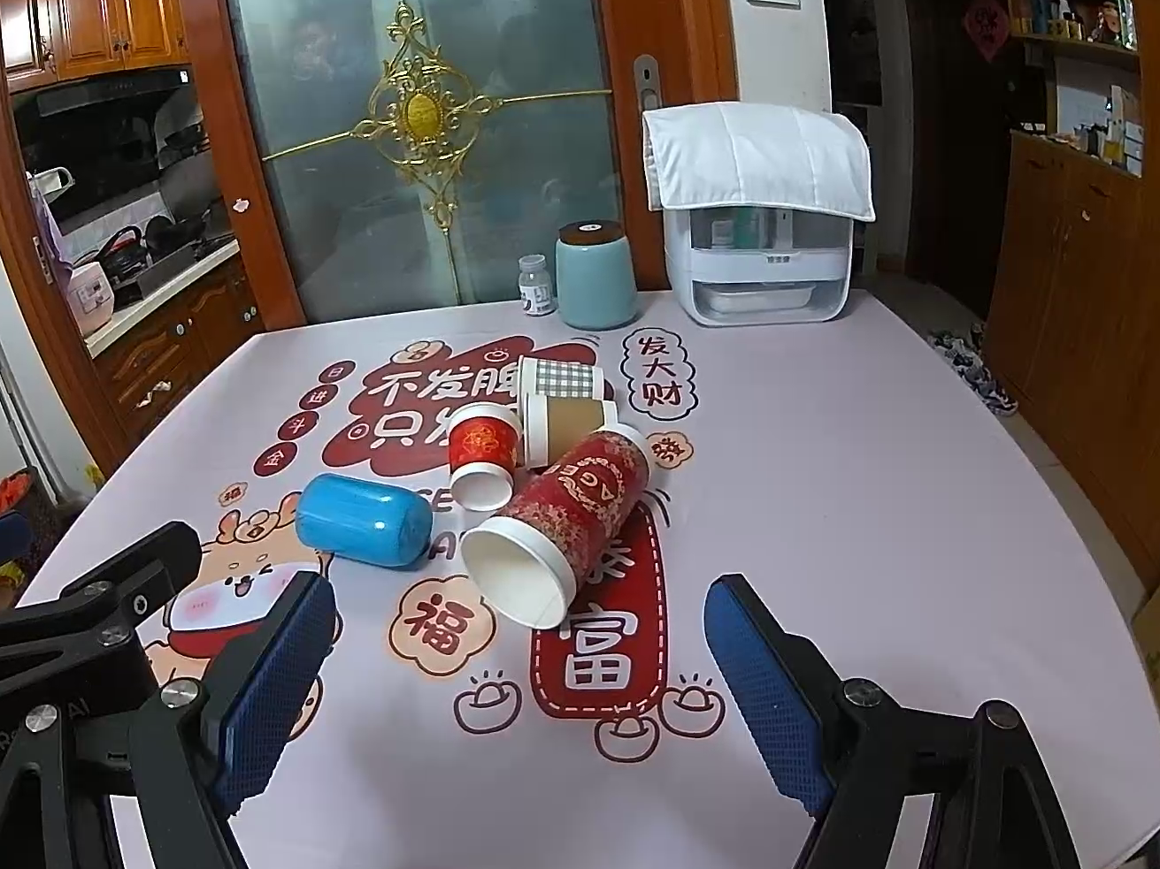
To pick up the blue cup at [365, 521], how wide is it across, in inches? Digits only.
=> 2.7
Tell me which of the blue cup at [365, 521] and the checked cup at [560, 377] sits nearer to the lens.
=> blue cup
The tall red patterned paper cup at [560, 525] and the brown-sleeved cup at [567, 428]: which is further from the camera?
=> brown-sleeved cup
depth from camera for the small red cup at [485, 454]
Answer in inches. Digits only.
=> 18.4
